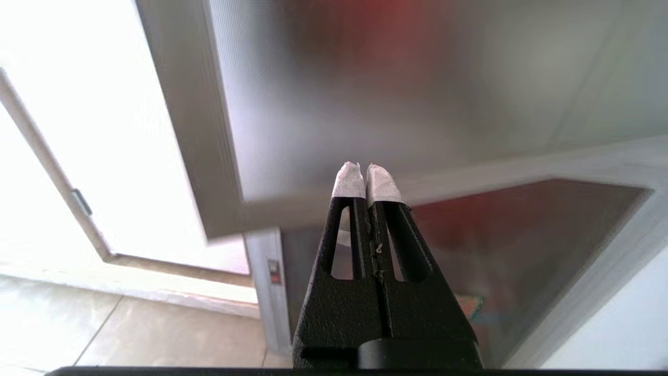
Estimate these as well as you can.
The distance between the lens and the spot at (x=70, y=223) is 104.7cm.
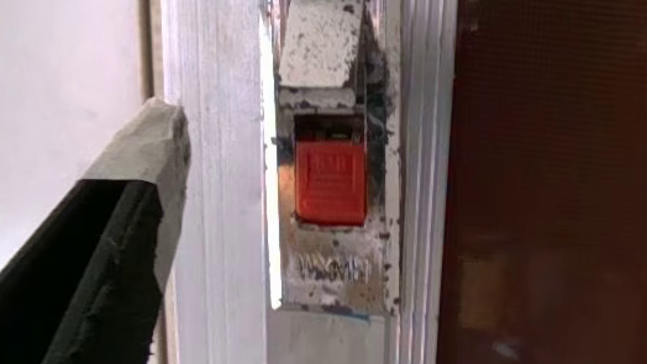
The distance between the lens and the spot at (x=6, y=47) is 44.5cm.
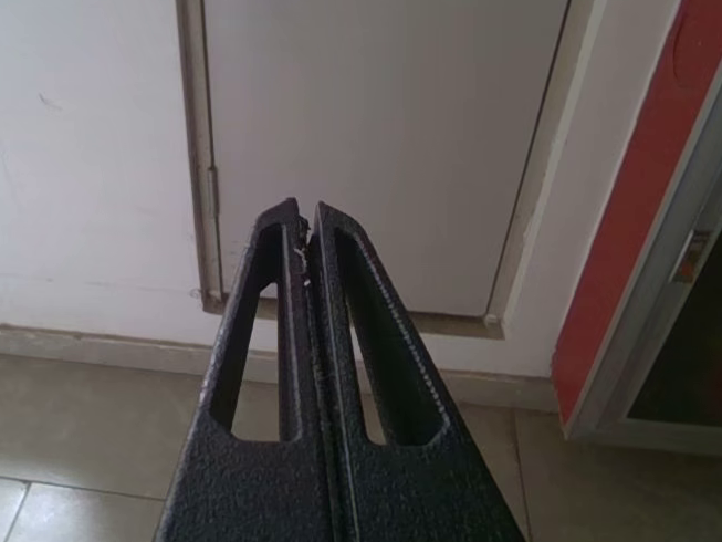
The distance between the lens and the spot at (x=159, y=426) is 136.8cm.
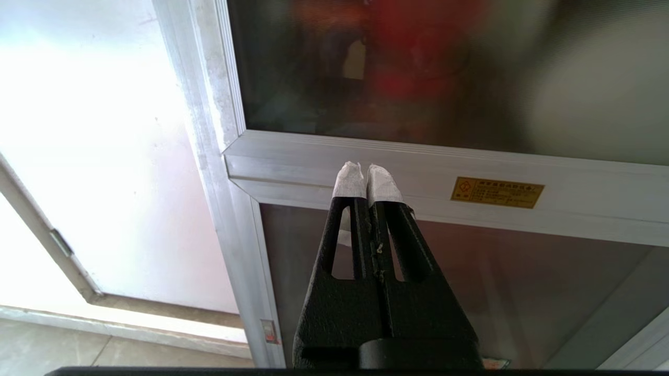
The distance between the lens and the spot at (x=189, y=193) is 73.8cm.
